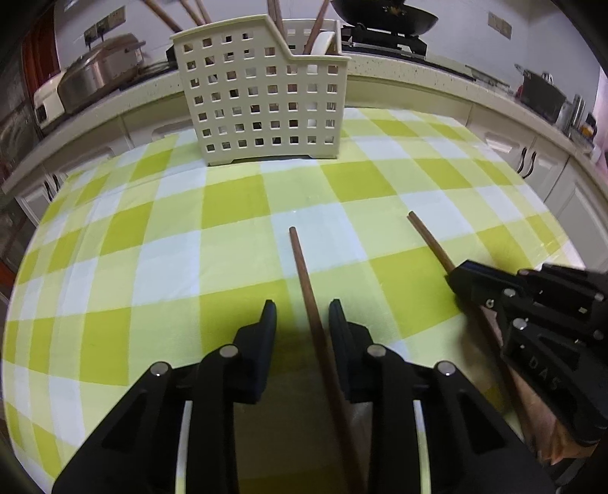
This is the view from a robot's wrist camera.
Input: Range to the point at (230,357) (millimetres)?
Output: Somewhere near 73 mm.
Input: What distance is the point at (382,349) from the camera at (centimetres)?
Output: Estimated at 7.7 cm.
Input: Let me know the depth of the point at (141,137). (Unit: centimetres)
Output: 36.5 cm or so.
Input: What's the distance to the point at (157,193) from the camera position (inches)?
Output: Roughly 8.0 in.
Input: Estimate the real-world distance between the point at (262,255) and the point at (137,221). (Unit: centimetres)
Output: Just about 13.6 cm.
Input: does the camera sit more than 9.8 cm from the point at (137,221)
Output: yes
